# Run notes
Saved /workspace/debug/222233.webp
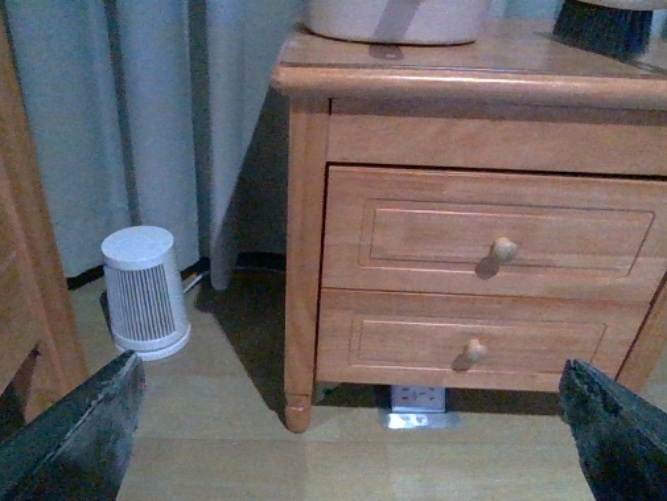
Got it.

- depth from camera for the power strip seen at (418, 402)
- 768 mm
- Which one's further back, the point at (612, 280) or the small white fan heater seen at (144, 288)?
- the small white fan heater seen at (144, 288)
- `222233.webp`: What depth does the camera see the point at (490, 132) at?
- 509 mm
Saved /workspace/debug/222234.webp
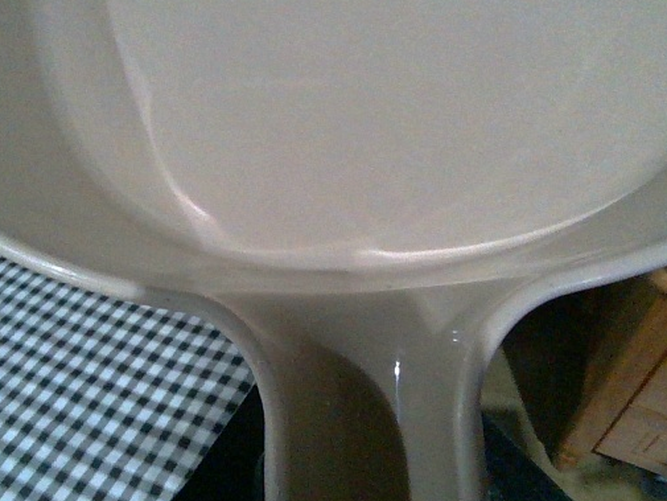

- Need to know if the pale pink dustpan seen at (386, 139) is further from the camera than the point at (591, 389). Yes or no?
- no
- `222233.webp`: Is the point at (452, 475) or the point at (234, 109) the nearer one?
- the point at (452, 475)
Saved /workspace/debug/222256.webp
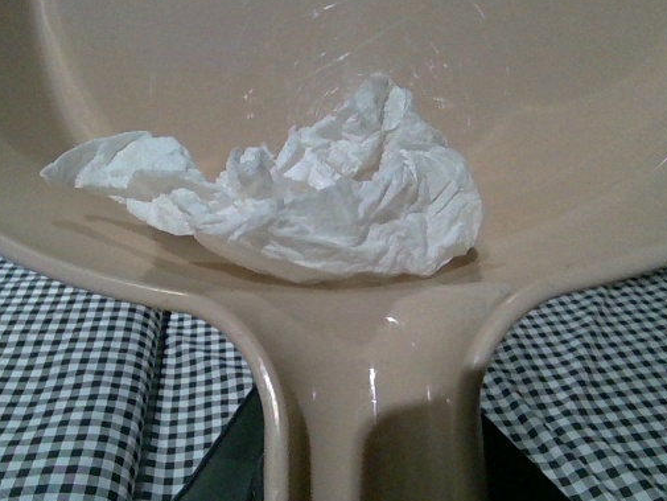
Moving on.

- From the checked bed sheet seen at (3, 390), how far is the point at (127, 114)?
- 527 mm
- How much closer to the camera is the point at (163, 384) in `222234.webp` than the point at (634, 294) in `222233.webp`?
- 133 mm
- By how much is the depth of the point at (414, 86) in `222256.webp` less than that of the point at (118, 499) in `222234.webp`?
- 239 mm
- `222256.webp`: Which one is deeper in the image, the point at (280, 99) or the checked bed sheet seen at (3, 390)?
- the checked bed sheet seen at (3, 390)
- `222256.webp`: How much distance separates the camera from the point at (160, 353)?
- 716 mm
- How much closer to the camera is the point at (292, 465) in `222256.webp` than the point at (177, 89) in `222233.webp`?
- 742 mm
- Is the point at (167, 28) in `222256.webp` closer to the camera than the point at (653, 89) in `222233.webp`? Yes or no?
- yes
